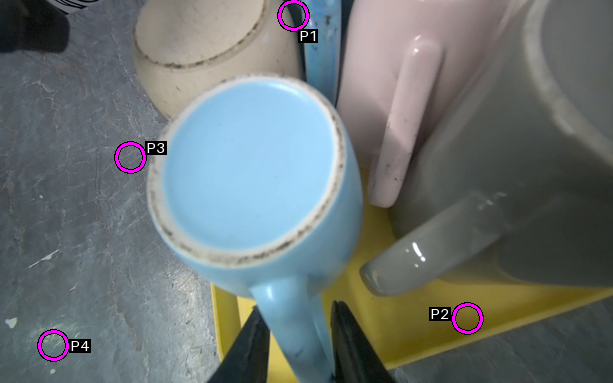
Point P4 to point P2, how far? 280 millimeters
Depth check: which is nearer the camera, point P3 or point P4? point P4
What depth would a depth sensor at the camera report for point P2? 125 millimeters
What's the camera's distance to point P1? 113 millimeters
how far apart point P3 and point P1 189 millimeters
